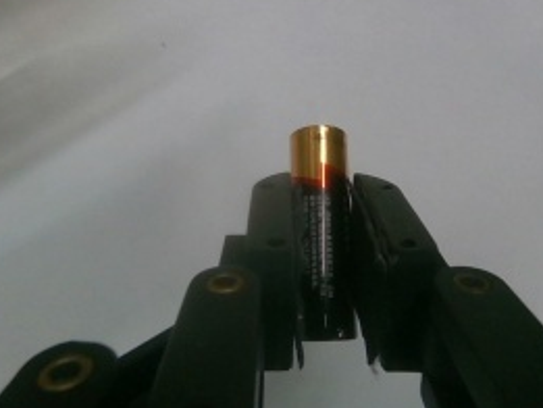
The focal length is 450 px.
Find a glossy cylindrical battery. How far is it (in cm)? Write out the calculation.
Pixel: (319, 182)
Endpoints: (316, 125), (331, 337)
Span in pixels = sqrt((331 - 316)^2 + (337 - 125)^2) = 213 px
Actual span: about 4.3 cm
Distance = focal length * actual span / span in pixels = 450 * 4.3 / 213 = 9.1 cm
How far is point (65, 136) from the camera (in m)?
0.155
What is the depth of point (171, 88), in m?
0.174
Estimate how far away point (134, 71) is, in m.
0.172
